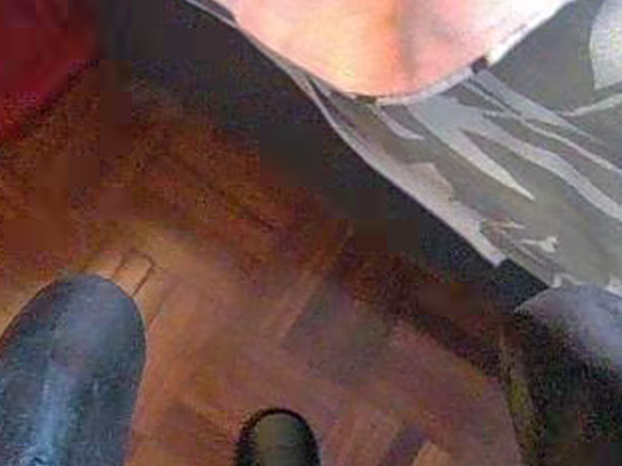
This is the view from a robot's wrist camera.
real distance the spot at (427,12) to the spot at (42,28):
39.7 cm
3D dist the spot at (479,196) to the spot at (78,341):
41.3 cm
the spot at (158,353) to the spot at (467,371) straight line:
26.9 cm
farther of the spot at (437,6) and the spot at (78,341):
The spot at (437,6)
the spot at (479,196) or the spot at (158,353) nearer camera:
The spot at (479,196)
the spot at (467,371) depth value:
70.9 cm
the spot at (427,12) camera range:
29.4 cm
